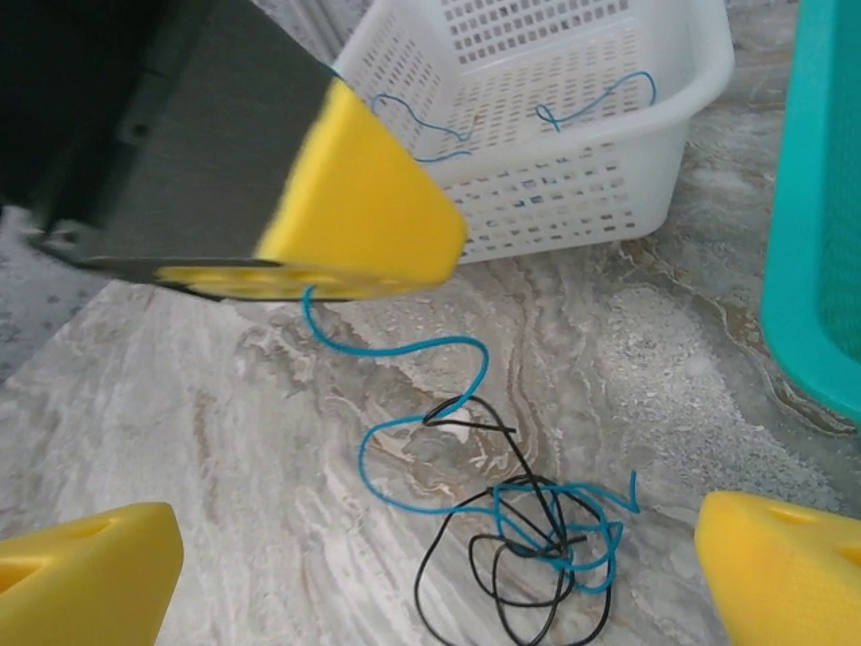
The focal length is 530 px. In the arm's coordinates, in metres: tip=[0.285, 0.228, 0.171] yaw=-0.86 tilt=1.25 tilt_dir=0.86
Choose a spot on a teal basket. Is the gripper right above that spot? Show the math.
Teal basket: pixel (811, 302)
Where the gripper would land: below the picture
Gap right in the picture ≈ 0.090 m
Gap up in the picture ≈ 0.061 m
Picture right, in the arm's axes = (cos(yaw), sin(yaw)) = (cos(-0.86), sin(-0.86)) = (0.652, -0.758)
Picture up, in the arm's axes = (-sin(yaw), cos(yaw)) = (0.758, 0.652)
Move = gap right × picture right + gap up × picture up = 0.090 × (0.652, -0.758) + 0.061 × (0.758, 0.652) = (0.105, -0.028) m
Goal = tip + move = (0.285, 0.228) + (0.105, -0.028) = (0.390, 0.200) m
Length of the move = √(0.105² + (-0.028)²) = 0.109 m
Lined up (within 0.02 m)? 0.109 ≥ 0.02, so no
